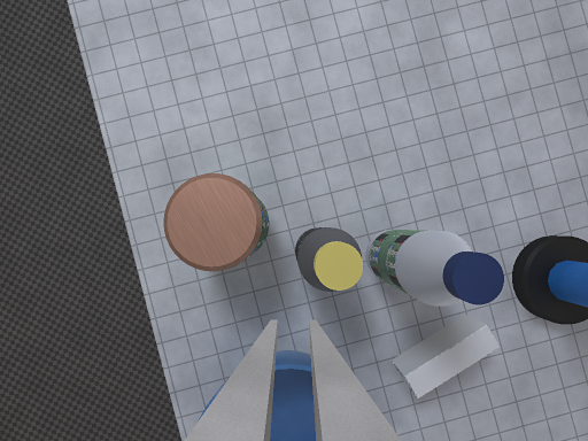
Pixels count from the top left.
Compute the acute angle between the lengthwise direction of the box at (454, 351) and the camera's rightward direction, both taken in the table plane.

31 deg

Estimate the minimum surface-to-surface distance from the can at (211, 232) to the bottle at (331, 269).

1.2 in

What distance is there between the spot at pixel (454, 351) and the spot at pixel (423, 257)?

5.8 in

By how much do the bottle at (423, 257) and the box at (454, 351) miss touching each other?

2.6 in

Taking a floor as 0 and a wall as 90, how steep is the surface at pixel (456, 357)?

0 deg

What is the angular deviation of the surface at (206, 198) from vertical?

90 deg

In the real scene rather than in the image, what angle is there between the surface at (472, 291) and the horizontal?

0 deg

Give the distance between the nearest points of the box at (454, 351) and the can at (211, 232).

7.1 in

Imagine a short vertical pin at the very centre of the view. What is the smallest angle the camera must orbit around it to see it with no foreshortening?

88 deg

